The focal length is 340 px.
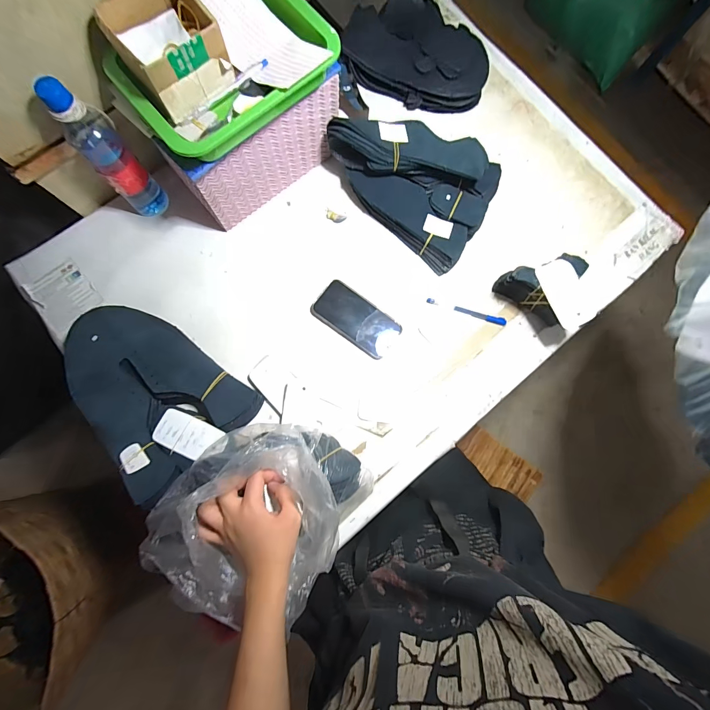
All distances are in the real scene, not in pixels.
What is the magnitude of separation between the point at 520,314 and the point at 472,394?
175mm

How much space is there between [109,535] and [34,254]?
0.994m

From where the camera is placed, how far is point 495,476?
84.8cm

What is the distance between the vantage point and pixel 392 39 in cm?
62.8

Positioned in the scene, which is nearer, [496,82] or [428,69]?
[428,69]

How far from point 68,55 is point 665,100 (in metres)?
2.529

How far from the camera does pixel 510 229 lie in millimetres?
639

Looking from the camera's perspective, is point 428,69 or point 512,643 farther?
point 428,69

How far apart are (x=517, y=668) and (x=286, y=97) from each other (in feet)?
1.983

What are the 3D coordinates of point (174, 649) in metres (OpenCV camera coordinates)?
(-0.764, 1.245, 1.425)

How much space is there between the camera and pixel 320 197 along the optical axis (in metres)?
0.619

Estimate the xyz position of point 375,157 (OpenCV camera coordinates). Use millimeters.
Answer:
(32, -318, 543)

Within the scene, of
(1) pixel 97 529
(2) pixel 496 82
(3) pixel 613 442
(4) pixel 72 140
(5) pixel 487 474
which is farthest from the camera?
(3) pixel 613 442

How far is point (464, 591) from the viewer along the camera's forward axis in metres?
0.299

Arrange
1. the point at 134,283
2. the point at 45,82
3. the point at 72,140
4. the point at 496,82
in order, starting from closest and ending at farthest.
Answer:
the point at 45,82
the point at 72,140
the point at 134,283
the point at 496,82

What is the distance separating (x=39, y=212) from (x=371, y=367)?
2.270 feet

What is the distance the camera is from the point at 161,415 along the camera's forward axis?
1.668 ft

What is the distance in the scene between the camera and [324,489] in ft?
1.339

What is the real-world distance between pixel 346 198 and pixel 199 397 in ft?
1.420

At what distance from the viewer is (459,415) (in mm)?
571

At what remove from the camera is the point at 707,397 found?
41.0 cm

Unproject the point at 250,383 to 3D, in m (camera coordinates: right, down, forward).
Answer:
(-0.172, 0.047, 0.556)

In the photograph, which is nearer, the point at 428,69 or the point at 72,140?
the point at 72,140
